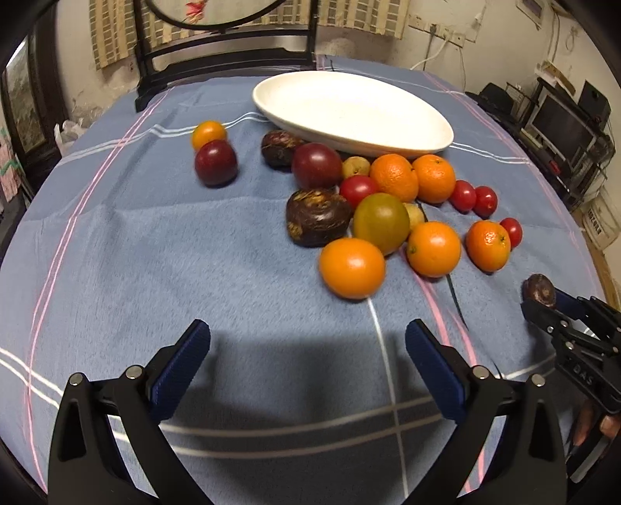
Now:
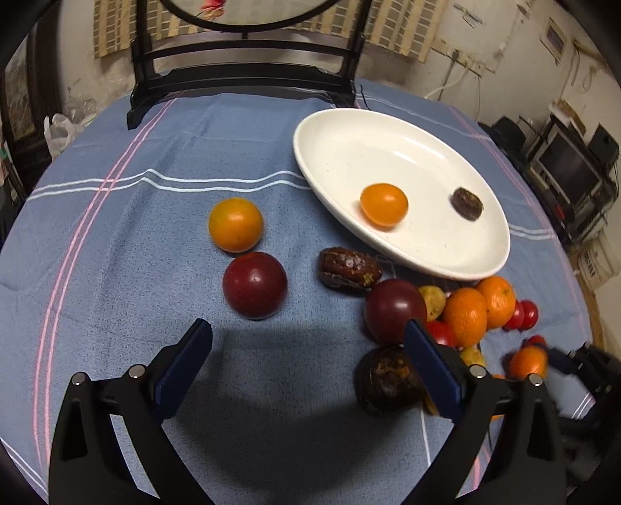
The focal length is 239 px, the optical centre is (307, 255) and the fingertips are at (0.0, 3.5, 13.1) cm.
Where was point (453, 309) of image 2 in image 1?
[375, 166]
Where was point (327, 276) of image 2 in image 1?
[266, 150]
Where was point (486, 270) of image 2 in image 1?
[419, 147]
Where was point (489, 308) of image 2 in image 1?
[422, 174]
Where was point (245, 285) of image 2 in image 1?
[207, 155]
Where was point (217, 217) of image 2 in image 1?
[196, 134]
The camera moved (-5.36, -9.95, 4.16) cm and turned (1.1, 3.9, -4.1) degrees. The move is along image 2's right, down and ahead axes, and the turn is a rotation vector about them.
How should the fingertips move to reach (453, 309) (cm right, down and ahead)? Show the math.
Same point in image 1: (375, 166)
Lens distortion: too large to triangulate
Depth by eye ≈ 13.7 cm
Right of the camera ≈ 9.9 cm
Down from the camera ≈ 3.6 cm
Offset = (right, down, depth) - fingertips = (9.9, 3.6, 13.7) - (0.0, 3.5, 13.1) = (9.9, 0.1, 0.6) cm
If I closed now, would that point be between the fingertips? no
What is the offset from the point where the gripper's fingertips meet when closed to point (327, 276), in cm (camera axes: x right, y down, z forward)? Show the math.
Same point in image 1: (266, 150)
Lens distortion: too large to triangulate
Depth by eye ≈ 14.2 cm
Right of the camera = (x - centre x) * depth / focal length = (327 - 307) * 14.2 / 239 = 1.2 cm
Down from the camera = (y - centre y) * depth / focal length = (276 - 255) * 14.2 / 239 = 1.2 cm
Offset = (right, down, depth) - fingertips = (1.2, 1.2, 14.2) - (0.0, 3.5, 13.1) = (1.2, -2.3, 1.1) cm
If I closed now, would that point be between the fingertips? no
